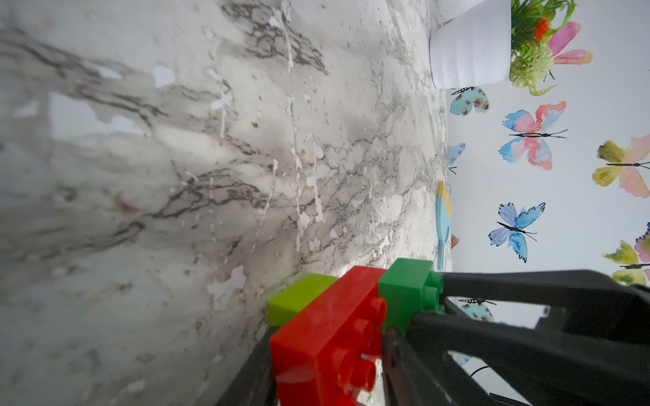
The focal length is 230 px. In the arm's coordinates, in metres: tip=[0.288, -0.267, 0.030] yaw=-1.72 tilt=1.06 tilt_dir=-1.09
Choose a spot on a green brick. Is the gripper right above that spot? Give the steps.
Green brick: at (299, 295)
Going straight down, the gripper lands at: (327, 335)
Error right in the image ≈ -0.006 m
Error up in the image ≈ 0.015 m
Image right, in the arm's axes = (cos(yaw), sin(yaw)) = (cos(-1.72), sin(-1.72)) = (-0.149, -0.989)
Image up, in the arm's axes = (-sin(yaw), cos(yaw)) = (0.989, -0.149)
Move = error right × image right + error up × image up = -0.006 × (-0.149, -0.989) + 0.015 × (0.989, -0.149) = (0.016, 0.004) m
New position = tip + move = (0.288, -0.267) + (0.016, 0.004) = (0.304, -0.263) m
Length of the move = √(0.016² + 0.004²) = 0.016 m
Lined up (within 0.02 m)? 0.016 < 0.02, so yes
